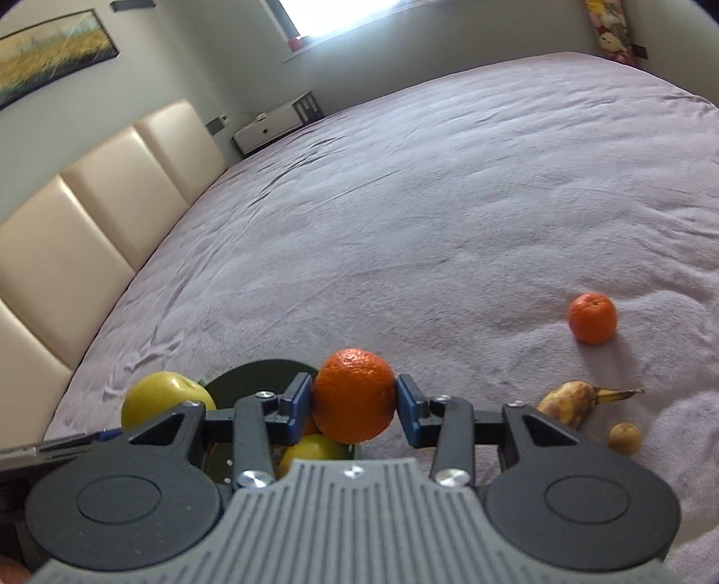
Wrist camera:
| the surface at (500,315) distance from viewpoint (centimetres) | 31.2 |
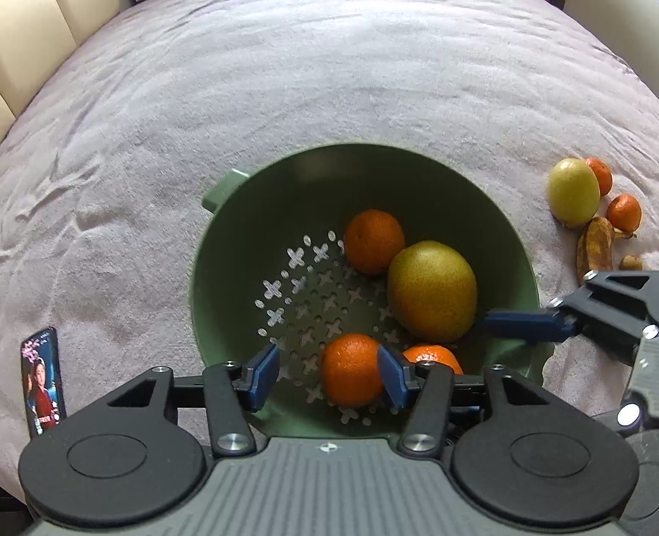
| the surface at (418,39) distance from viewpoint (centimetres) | 42.0 |
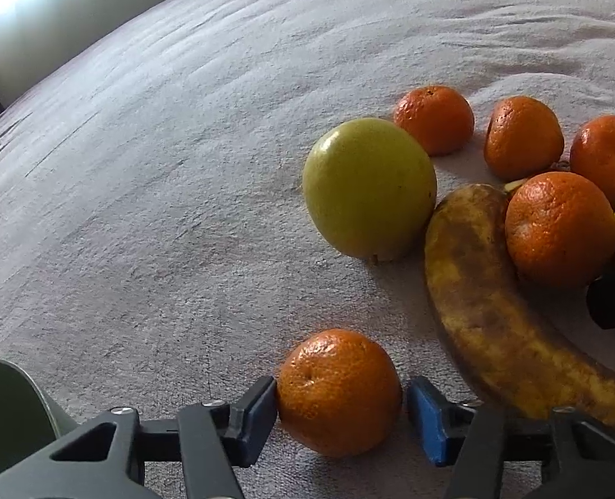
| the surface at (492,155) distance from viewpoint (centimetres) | 19.3 |
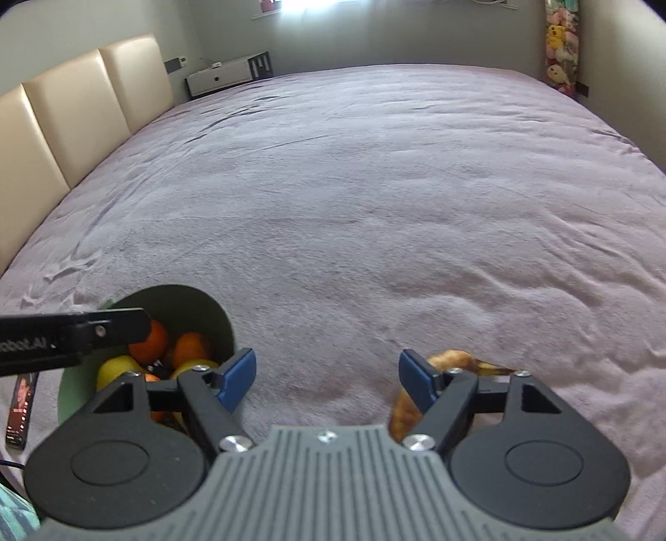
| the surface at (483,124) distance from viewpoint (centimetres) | 58.7 |
